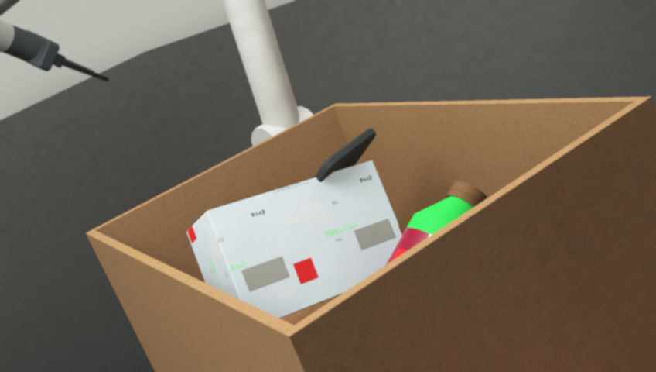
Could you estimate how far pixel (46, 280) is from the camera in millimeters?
1434 mm
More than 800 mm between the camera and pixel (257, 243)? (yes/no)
no
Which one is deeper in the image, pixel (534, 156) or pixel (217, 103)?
pixel (217, 103)
